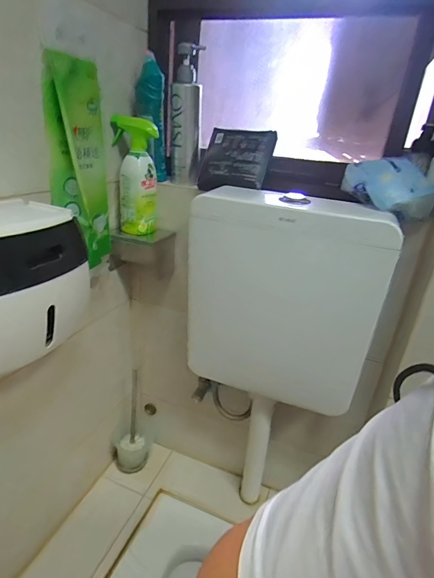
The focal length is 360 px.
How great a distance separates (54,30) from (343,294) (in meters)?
0.63

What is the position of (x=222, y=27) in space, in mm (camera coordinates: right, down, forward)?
(12, -543, 747)

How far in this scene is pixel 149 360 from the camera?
100.3 centimetres

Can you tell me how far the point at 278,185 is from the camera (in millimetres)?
779

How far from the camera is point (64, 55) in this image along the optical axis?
55.2 cm

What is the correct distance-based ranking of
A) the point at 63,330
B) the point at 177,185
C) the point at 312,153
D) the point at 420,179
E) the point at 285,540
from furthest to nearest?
the point at 312,153, the point at 177,185, the point at 420,179, the point at 63,330, the point at 285,540

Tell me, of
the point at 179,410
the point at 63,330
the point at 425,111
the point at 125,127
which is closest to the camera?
the point at 63,330

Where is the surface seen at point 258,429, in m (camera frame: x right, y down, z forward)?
(0.099, 0.334, 0.854)

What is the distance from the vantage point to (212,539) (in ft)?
2.88

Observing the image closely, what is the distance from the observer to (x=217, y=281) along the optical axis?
71.3 centimetres

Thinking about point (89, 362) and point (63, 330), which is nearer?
point (63, 330)

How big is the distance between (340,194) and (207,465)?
2.677ft

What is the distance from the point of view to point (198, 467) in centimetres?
103.6

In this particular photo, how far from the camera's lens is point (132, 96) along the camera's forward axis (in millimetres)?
752

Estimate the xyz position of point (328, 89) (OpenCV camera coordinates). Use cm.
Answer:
(32.3, -58.1, 104.5)

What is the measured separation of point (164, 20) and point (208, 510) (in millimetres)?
1178

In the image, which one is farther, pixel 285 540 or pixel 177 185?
pixel 177 185

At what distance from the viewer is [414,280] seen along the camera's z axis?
674 millimetres

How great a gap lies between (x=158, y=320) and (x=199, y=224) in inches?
15.32

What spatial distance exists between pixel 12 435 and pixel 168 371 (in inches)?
15.90

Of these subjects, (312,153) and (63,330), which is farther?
(312,153)

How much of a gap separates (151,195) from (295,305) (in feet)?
1.25

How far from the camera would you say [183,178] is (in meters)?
0.79
